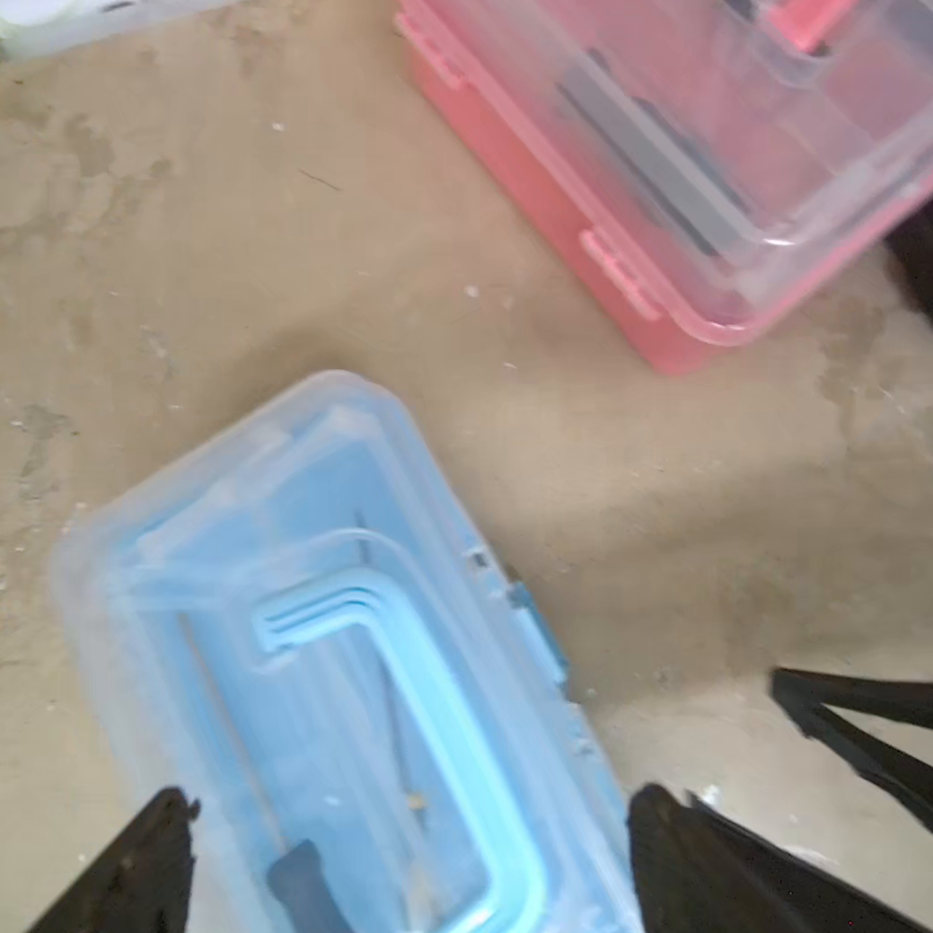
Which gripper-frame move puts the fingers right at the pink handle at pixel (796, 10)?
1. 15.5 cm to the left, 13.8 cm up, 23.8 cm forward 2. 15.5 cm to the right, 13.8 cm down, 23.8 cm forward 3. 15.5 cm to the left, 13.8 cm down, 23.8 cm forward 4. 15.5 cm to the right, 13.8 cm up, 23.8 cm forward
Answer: 4
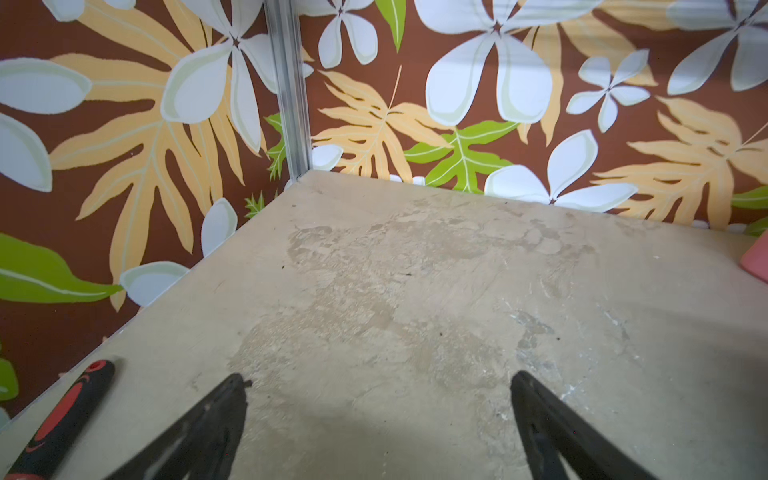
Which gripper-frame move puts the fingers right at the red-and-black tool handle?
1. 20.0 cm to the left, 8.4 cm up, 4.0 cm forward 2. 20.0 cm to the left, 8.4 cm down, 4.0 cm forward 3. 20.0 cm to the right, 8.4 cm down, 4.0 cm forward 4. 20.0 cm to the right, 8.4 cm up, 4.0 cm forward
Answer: 2
